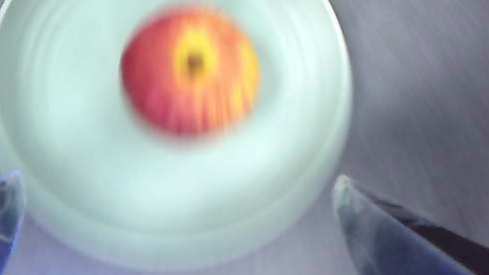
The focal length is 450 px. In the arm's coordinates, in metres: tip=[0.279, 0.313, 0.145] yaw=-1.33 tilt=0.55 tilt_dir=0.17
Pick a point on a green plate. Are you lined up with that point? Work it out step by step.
Green plate: pixel (138, 198)
Going straight down, the gripper lands at: (170, 185)
Gap right in the image ≈ -0.019 m
Gap up in the image ≈ -0.009 m
Image right, in the arm's axes = (cos(yaw), sin(yaw)) = (cos(-1.33), sin(-1.33)) = (0.238, -0.971)
Image up, in the arm's axes = (-sin(yaw), cos(yaw)) = (0.971, 0.238)
Move = gap right · image right + gap up · image up = -0.019 · (0.238, -0.971) + (-0.009) · (0.971, 0.238) = (-0.013, 0.016) m
New position = tip + move = (0.279, 0.313) + (-0.013, 0.016) = (0.266, 0.329) m
Length of the move = √((-0.013)² + 0.016²) = 0.021 m
Lined up (within 0.02 m)? 0.021 ≥ 0.02, so no
